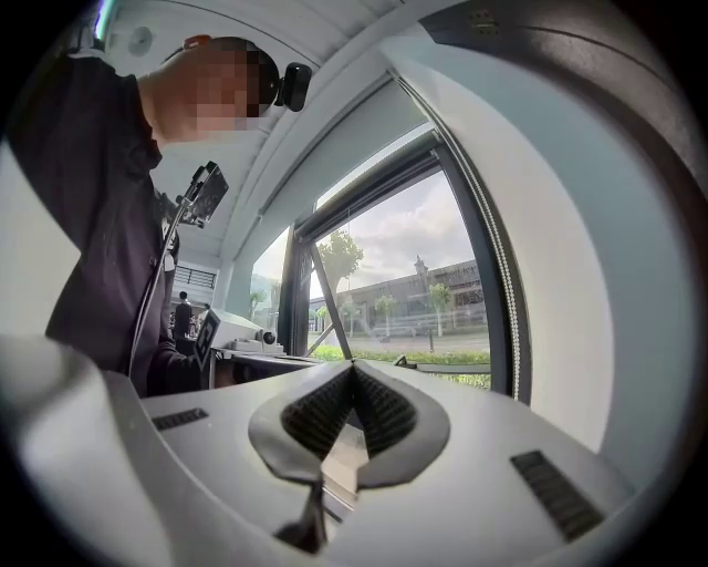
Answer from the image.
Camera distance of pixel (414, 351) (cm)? About 68.8 cm
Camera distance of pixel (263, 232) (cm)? About 144.2 cm
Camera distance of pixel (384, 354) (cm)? About 78.5 cm
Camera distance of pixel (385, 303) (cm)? About 75.2 cm
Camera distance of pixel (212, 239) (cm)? About 260.2 cm
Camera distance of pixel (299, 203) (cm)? About 95.0 cm
